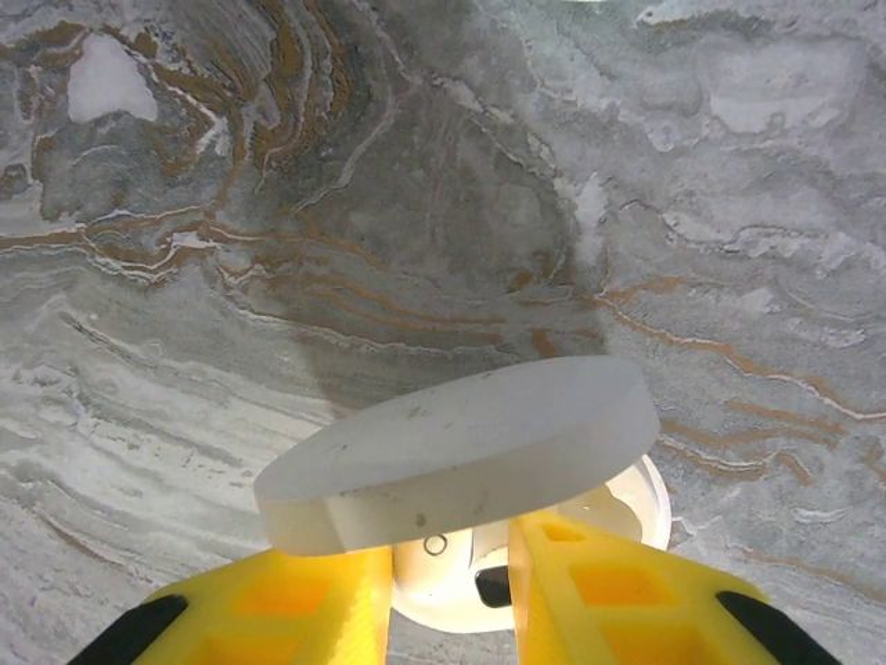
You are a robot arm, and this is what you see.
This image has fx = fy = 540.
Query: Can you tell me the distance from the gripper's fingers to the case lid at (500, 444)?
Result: Around 3.9 cm, I'd say.
